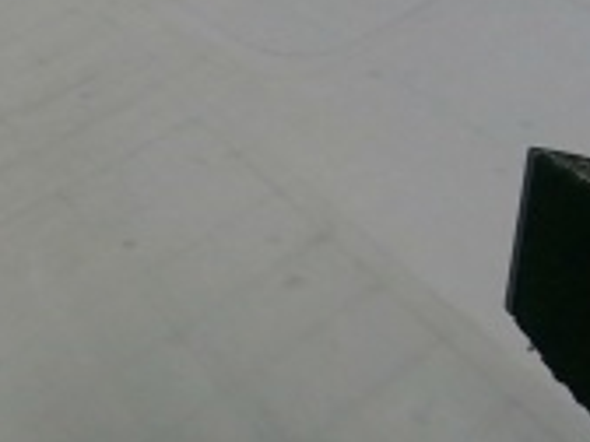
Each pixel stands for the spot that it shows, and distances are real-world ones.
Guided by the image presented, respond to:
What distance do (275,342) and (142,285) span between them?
3.6 centimetres

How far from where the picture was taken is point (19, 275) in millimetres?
189

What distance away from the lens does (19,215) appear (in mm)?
202

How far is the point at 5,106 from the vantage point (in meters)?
0.232

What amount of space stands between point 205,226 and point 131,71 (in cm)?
7.2

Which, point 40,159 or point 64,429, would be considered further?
point 40,159

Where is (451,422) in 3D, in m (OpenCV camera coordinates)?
(0.031, 0.041, 0.169)

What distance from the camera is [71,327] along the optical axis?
180 mm

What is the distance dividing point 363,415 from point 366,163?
7.6cm

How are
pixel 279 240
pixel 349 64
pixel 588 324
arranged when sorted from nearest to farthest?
pixel 588 324
pixel 279 240
pixel 349 64

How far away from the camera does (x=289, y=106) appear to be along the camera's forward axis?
23.3 centimetres

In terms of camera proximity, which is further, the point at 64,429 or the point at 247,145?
the point at 247,145

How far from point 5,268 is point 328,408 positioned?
0.089m

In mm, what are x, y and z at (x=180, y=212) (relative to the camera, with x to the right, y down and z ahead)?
(-31, -2, 205)

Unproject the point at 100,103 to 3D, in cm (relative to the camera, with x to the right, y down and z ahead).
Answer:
(-6.1, -3.7, 23.3)

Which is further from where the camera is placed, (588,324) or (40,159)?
(40,159)

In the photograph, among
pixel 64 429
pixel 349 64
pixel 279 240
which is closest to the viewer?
pixel 64 429

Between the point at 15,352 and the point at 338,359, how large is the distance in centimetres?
7.5

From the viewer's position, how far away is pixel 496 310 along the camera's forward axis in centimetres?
18.8

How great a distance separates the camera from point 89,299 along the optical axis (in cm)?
18.5

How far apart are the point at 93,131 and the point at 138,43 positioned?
0.045 meters

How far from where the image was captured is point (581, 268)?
3.69 inches

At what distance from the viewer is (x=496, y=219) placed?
206 mm
